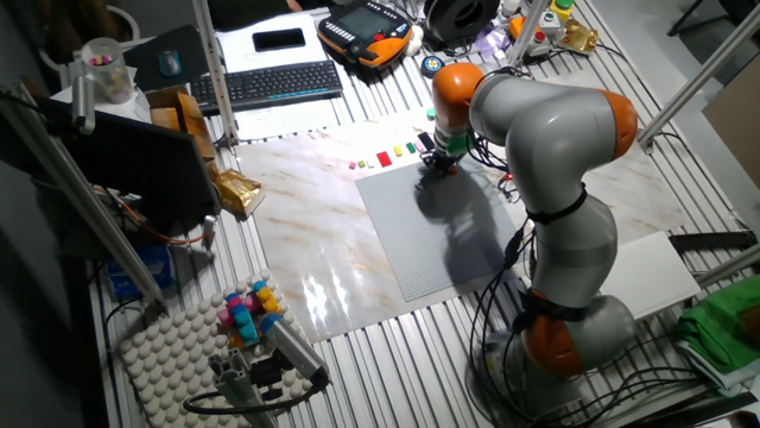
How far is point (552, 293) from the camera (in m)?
0.93
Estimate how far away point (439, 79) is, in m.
1.18
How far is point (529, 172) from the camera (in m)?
0.85
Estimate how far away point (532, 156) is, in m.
0.83
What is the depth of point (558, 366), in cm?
95.1
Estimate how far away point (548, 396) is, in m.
1.15
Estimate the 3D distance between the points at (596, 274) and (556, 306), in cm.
8.7
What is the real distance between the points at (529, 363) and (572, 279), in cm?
18.0
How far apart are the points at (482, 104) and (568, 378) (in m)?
0.53
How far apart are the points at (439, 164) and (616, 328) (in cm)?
68.0
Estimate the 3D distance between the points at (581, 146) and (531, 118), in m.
0.09
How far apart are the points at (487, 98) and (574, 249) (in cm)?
32.3
